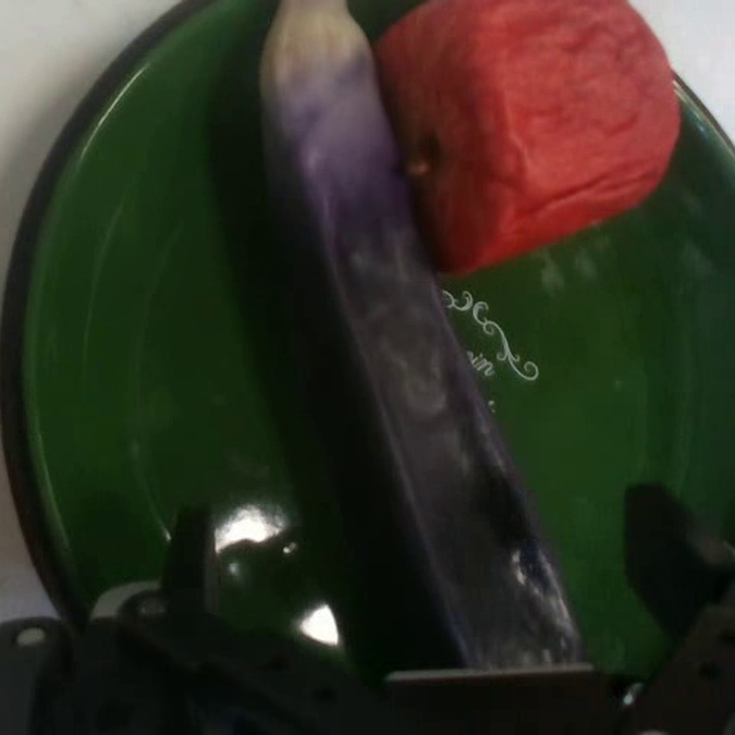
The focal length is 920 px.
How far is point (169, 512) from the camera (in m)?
0.227
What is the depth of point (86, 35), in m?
0.240
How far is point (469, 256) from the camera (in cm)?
22.1
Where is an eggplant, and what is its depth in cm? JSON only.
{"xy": [414, 385], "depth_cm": 21.7}
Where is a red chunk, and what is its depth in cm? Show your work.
Location: (529, 124)
Edge pixels: (407, 150), (670, 65)
Apparent span = √((670 - 407)² + (150 - 65)²) = 276 px
Actual span ≈ 6.6 cm
Depth = focal length × actual span / apparent span = 920 × 6.6 / 276 = 22.0 cm
